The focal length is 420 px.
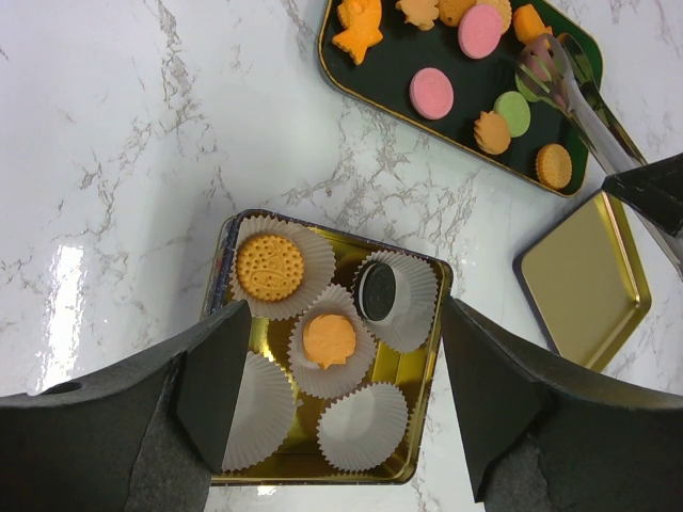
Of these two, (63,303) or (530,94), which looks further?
(530,94)

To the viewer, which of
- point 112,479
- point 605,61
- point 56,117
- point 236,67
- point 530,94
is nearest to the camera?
point 112,479

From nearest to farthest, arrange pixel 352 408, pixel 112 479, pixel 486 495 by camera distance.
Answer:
pixel 112 479, pixel 486 495, pixel 352 408

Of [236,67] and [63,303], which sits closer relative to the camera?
[63,303]

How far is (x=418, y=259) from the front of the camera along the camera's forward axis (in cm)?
32.9

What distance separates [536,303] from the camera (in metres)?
0.42

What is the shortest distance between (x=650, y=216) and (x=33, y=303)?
17.49 inches

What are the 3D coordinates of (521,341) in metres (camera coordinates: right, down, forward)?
(0.042, 0.020, 0.101)

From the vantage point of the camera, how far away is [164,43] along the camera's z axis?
28.2cm

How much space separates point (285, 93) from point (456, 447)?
0.35 metres

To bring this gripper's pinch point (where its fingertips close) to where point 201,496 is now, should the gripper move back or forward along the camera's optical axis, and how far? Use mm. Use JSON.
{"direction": "back", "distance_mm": 47}

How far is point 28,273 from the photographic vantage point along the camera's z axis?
0.25 m

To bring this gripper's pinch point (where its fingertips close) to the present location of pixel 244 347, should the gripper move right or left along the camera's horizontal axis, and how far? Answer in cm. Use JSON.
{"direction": "left", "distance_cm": 3.4}

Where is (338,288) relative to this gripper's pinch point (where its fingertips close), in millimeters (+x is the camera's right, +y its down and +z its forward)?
(-5, 4, 156)

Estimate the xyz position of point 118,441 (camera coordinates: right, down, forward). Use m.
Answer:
(-0.037, 0.029, 0.066)

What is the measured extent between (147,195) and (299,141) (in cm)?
11.8

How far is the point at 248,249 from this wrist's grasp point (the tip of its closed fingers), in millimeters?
159

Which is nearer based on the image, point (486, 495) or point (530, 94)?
point (486, 495)

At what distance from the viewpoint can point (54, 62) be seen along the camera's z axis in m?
0.26

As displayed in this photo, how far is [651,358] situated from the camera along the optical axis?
0.54 meters

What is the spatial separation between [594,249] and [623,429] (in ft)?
1.66

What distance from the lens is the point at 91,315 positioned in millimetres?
265

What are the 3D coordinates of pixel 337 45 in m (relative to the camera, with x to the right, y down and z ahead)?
(-0.008, -0.168, 0.329)

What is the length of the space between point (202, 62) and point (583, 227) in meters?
0.43

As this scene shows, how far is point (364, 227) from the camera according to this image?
1.152 ft

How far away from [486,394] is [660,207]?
1.031 ft

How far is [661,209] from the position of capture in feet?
1.06
